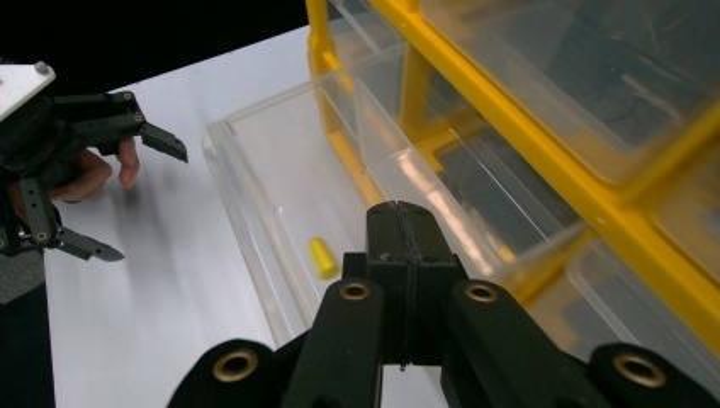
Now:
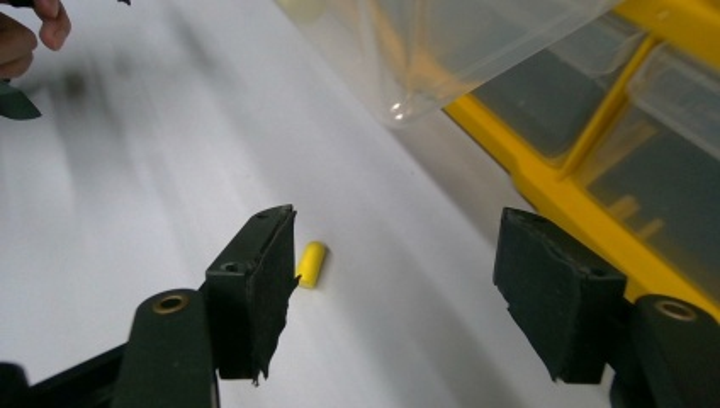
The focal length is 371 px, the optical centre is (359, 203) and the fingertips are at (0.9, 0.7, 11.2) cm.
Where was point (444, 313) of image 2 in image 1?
out of view
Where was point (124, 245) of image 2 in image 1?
[169, 345]
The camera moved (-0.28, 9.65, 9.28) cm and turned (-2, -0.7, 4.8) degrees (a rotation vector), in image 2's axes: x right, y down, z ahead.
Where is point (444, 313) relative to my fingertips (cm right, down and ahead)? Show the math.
Same point in image 1: out of view, so can't triangulate
Depth: about 18.4 cm
Right of the camera = (x - centre x) * depth / focal length = (444 - 359) * 18.4 / 371 = 4.2 cm
Down from the camera = (y - centre y) * depth / focal length = (313 - 203) * 18.4 / 371 = 5.5 cm
Offset = (right, down, depth) - fingertips = (4.2, 5.5, 18.4) - (0.9, 0.7, 11.2) = (3.3, 4.8, 7.2) cm
If I closed now, would that point be between the fingertips? no
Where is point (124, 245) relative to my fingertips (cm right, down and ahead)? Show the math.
Same point in image 1: (169, 345)
Lens distortion: small
Without the rotation = (169, 345) rotated by (2, 0.7, -4.8) degrees = (189, 344)
Shift in y = 344 - 245 = 99 px
Pixels from centre = 344 - 203 = 141 px
Depth = (focal length * move down - pixels from centre * move ahead) / shift = (371 * 9.65 - 141 * 9.28) / 99 = (3580.15 - 1308.48) / 99 = 2271.67 / 99 = 22.9 cm
Right of the camera = (x - centre x) * depth / focal length = (124 - 359) * 22.9 / 371 = -14.5 cm
Down from the camera = (y - centre y) * depth / focal length = (245 - 203) * 22.9 / 371 = 2.6 cm
Offset = (right, down, depth) - fingertips = (-14.5, 2.6, 22.9) - (0.9, 0.7, 11.2) = (-15.4, 1.9, 11.7) cm
If I closed now, would that point be between the fingertips? no
